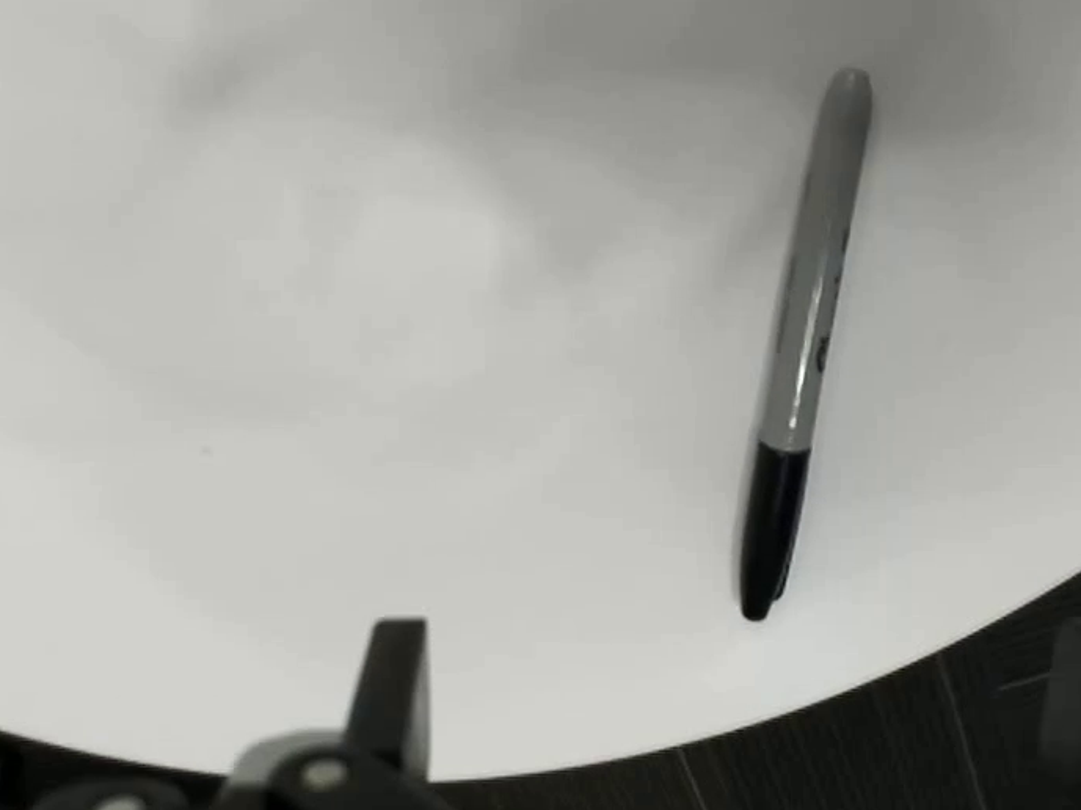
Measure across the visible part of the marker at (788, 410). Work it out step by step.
True size ≈ 13.6 cm
Opposite edges: (750, 621), (850, 68)
Size in the image = sqrt((850 - 750)^2 + (621 - 68)^2) = 562 px
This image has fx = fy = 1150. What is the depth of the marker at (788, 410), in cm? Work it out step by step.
Distance from the camera = focal length * true size / size in the image = 1150 * 13.6 / 562 = 27.8 cm
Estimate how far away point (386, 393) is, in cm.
28.8
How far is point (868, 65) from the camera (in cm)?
24.9
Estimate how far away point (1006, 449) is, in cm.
28.9
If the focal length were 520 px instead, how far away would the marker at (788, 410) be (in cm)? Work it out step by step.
Distance from the camera = focal length * true size / size in the image = 520 * 13.6 / 562 = 12.6 cm
